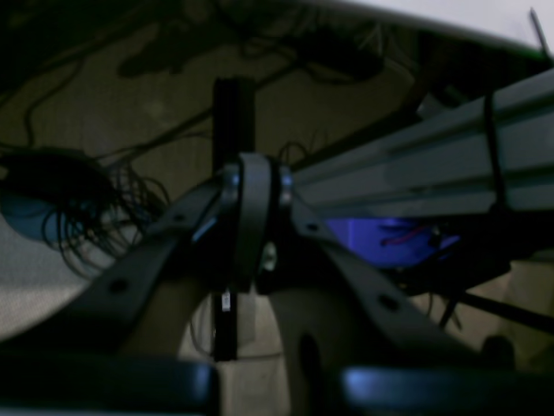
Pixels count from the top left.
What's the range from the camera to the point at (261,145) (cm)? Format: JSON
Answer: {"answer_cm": 95.2}
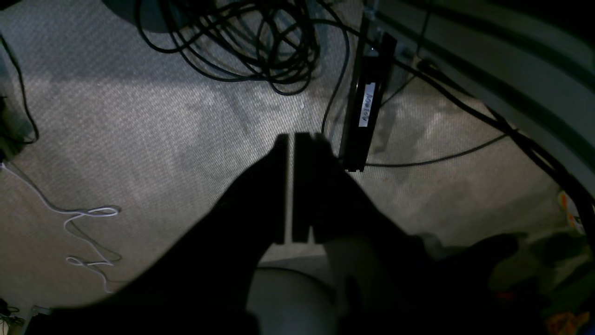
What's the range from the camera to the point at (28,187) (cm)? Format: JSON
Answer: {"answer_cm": 86.4}
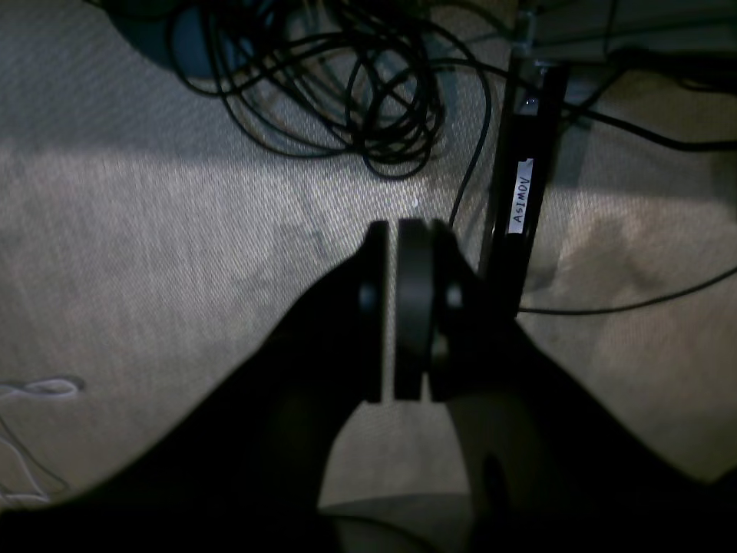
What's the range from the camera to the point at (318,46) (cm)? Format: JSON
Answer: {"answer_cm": 60.9}
